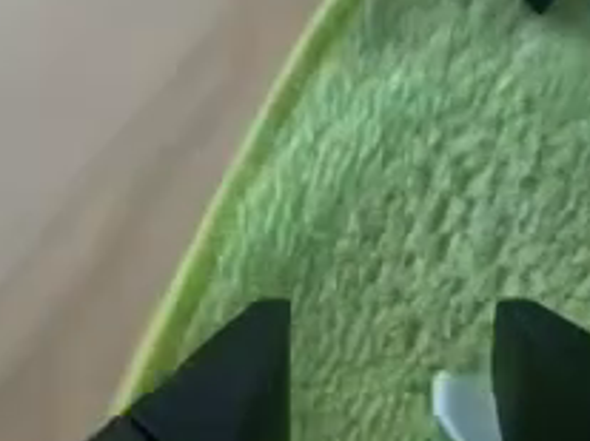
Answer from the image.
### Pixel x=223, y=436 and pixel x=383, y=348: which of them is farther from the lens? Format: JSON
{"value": "pixel x=383, y=348"}

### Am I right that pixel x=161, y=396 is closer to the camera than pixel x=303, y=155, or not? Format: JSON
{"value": true}

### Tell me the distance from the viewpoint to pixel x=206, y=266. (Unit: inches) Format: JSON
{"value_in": 6.3}

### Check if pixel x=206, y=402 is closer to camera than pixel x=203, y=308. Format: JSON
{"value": true}

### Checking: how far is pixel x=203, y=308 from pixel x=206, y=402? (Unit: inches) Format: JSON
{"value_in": 3.1}

